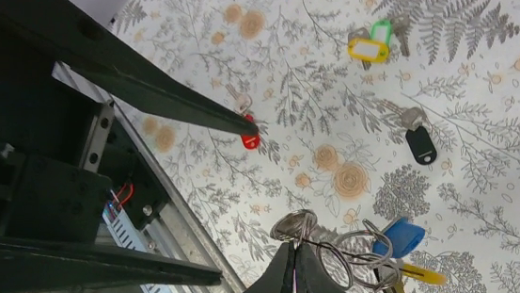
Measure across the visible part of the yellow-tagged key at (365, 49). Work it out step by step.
Physical size ≈ 4.8 cm
Edges: (348, 46), (388, 54)
Size in pixels = √((388 - 348)² + (54 - 46)²) = 41 px
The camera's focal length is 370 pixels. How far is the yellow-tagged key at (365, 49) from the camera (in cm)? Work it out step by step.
Depth = focal length × physical size / size in pixels = 370 × 4.8 / 41 = 43.3 cm
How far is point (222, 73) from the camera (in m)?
0.505
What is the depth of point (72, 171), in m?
0.171
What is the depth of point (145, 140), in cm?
55.3
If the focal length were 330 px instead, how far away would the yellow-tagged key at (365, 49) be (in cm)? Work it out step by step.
Depth = focal length × physical size / size in pixels = 330 × 4.8 / 41 = 38.6 cm
